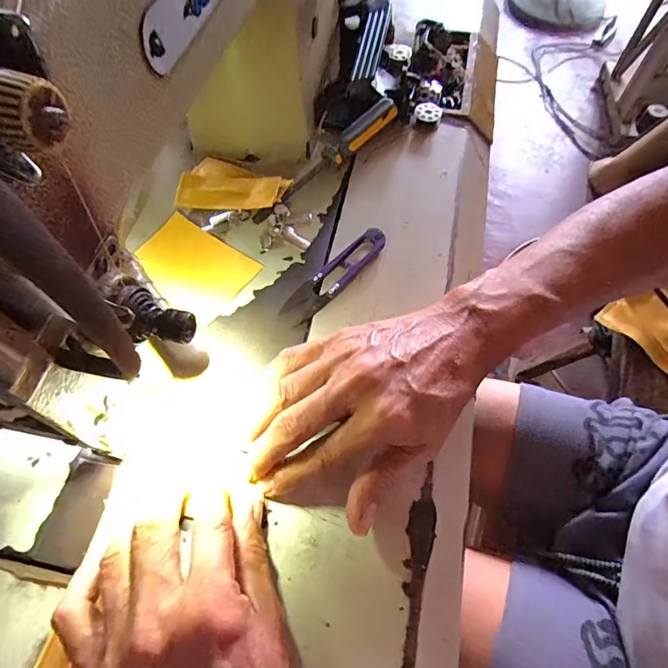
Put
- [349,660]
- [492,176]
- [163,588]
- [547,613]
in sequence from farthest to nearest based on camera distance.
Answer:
[492,176]
[547,613]
[349,660]
[163,588]

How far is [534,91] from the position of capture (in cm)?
171.8

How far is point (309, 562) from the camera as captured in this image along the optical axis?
23.3 cm

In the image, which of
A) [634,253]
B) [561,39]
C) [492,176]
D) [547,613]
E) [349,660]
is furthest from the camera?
[561,39]

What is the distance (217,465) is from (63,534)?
0.090m

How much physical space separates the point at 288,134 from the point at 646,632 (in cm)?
45.8

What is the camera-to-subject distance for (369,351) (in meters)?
0.230

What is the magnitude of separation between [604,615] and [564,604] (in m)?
0.028

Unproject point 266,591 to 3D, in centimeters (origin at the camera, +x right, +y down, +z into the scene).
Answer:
(-3.3, 12.6, 20.7)

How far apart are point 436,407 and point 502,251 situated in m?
1.262

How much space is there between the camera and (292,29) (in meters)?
0.290

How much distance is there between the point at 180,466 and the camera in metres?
0.255

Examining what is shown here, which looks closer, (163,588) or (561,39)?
(163,588)

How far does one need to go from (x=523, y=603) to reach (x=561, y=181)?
4.913 feet

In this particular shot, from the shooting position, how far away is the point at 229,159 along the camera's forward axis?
1.244ft

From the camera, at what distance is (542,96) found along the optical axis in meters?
1.709

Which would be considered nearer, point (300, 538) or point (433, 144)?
point (300, 538)

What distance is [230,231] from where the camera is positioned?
1.116 ft

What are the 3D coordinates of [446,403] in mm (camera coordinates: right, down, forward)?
(60, 37, 226)

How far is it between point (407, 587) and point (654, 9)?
2103mm

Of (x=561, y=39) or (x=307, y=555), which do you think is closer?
(x=307, y=555)

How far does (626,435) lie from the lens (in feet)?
1.299

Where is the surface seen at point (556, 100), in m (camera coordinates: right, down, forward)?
(0.896, -0.940, 1.703)
